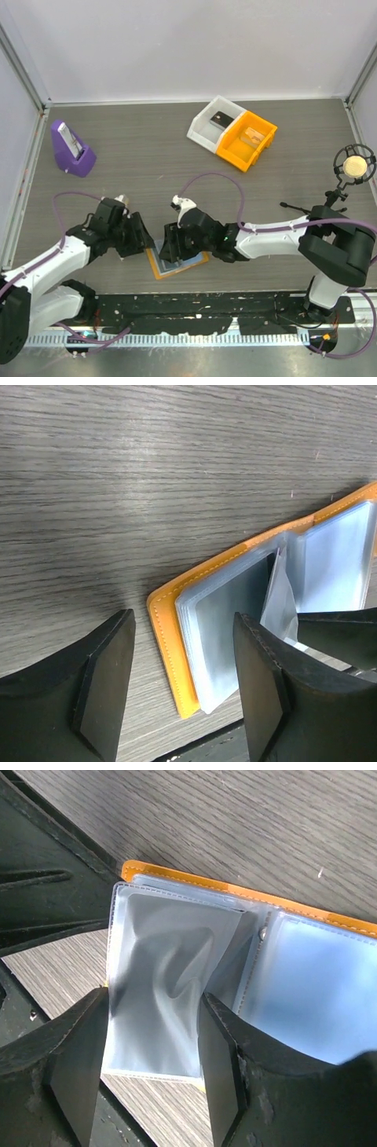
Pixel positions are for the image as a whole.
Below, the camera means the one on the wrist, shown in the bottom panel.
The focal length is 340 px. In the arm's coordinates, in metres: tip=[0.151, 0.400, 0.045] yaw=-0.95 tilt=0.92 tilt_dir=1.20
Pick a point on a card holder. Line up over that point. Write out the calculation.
Card holder: pixel (356, 998)
Spot straight below the gripper: (150, 998)
Gap right in the picture ≈ 0.077 m
Gap up in the picture ≈ 0.008 m
Picture right, in the arm's axes = (cos(yaw), sin(yaw)) = (cos(-0.95), sin(-0.95)) = (0.582, -0.813)
Picture up, in the arm's axes = (-sin(yaw), cos(yaw)) = (0.813, 0.582)
Move = gap right · picture right + gap up · picture up = 0.077 · (0.582, -0.813) + 0.008 · (0.813, 0.582) = (0.051, -0.058) m
New position = tip + move = (0.151, 0.400) + (0.051, -0.058) = (0.202, 0.342) m
Distance to move = √(0.051² + (-0.058)²) = 0.077 m
Lined up already (within 0.02 m)? 0.077 ≥ 0.02, so no
